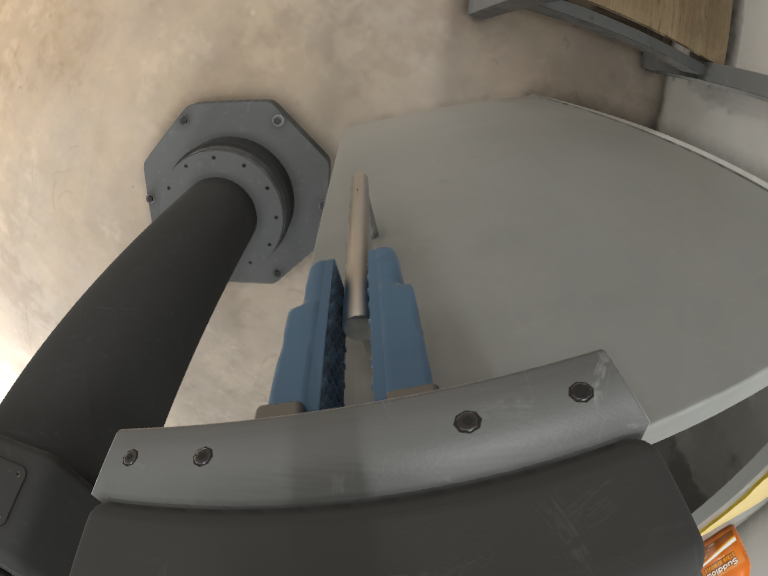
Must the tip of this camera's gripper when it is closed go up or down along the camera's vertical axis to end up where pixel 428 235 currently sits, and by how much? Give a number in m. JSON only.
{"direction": "up", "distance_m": 0.030}

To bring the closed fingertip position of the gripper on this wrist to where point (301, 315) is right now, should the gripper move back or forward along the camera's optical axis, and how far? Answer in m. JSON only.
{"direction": "back", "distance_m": 0.035}

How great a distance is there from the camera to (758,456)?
21.0 cm

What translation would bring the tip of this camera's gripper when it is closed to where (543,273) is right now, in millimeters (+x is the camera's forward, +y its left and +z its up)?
(42, -97, 3)

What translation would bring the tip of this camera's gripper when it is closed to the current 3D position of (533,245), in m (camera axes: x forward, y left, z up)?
(0.066, -0.101, 0.020)

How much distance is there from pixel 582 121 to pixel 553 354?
1.463ft

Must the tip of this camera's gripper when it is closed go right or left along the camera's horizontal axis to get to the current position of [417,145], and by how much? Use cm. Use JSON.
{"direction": "right", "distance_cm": 5.4}

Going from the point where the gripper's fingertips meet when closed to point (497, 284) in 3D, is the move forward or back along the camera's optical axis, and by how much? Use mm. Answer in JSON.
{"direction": "forward", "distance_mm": 43}

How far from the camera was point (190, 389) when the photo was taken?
48.04 inches

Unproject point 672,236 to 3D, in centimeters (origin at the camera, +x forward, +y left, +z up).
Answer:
(19.4, -18.2, 3.2)

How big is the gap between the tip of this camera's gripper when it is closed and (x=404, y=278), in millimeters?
71

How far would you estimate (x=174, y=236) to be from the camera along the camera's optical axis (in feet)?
1.581

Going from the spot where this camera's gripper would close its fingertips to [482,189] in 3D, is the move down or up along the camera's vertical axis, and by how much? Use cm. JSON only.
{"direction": "up", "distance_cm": 7.7}

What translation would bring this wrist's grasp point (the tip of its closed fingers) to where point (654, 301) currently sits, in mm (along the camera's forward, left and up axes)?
(2, -143, -12)

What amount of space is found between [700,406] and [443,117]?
60.2 centimetres

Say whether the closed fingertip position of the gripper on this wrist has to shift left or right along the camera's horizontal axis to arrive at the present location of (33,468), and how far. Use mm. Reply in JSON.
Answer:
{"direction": "left", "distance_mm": 212}

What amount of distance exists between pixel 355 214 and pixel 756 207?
30.8cm

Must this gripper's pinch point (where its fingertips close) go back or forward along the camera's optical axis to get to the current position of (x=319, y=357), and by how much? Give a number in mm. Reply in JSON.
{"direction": "back", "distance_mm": 52}

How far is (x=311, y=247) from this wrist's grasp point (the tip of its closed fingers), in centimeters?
76.6

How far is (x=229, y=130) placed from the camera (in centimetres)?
72.9
